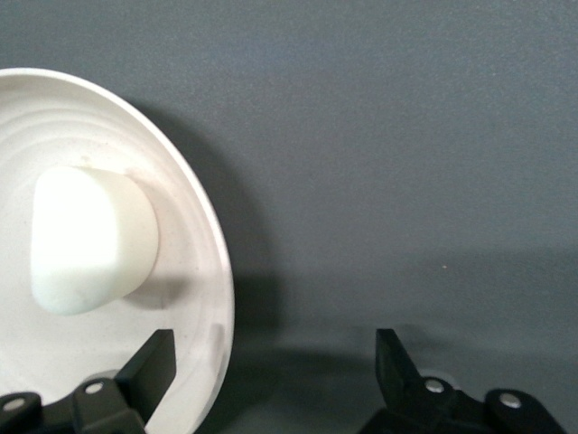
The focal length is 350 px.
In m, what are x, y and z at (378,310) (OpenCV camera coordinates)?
(0.040, 0.042, 0.158)

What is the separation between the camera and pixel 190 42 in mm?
160

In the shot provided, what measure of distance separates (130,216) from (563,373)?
0.19m

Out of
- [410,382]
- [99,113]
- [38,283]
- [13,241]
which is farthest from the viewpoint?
[13,241]

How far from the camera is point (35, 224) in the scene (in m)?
0.14

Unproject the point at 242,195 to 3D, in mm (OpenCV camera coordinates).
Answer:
(-23, -11, 164)

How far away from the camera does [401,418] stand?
3.36 inches

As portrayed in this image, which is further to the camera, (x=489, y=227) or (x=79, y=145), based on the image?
(x=79, y=145)

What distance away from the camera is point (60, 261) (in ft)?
0.44

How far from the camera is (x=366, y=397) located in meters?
0.16

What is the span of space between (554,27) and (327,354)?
16.4 centimetres

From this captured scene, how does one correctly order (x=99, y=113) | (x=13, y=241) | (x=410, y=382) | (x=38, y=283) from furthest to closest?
1. (x=13, y=241)
2. (x=99, y=113)
3. (x=38, y=283)
4. (x=410, y=382)

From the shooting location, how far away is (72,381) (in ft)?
0.61

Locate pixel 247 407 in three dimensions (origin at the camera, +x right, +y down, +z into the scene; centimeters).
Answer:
(-2.2, 9.6, 17.7)

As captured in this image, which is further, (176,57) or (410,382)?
(176,57)

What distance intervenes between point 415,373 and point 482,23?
0.13m

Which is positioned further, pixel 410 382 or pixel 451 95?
pixel 451 95

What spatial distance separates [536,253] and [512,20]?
9.3 centimetres

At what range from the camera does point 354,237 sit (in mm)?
157

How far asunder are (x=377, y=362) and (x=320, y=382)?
0.121 feet

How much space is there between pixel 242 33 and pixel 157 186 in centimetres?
7.9

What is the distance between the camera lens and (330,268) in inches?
6.31

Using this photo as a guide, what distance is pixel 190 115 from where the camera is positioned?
16.4 centimetres
